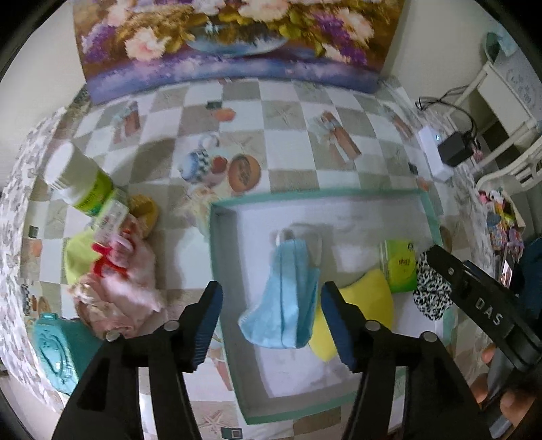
Is the surface at (364,143) nearer the camera than the surface at (257,245) is? Write 1 for yes and 0 for no.
Answer: 0
Could you work out the distance between the surface at (205,146) and the surface at (368,303) in inches? Just the number.
Answer: 10.5
How far away does the surface at (205,146) sit from the point where this was shot in inches? Just the number.
Answer: 9.7
What distance separates the surface at (356,350) from the camera in inches? Just the number.
Answer: 2.5
What distance separates the surface at (368,303) from the camera in inches? Just the number.
Answer: 7.2
How far is the surface at (323,153) located from the surface at (257,245) in inches? Just the number.
Answer: 6.0
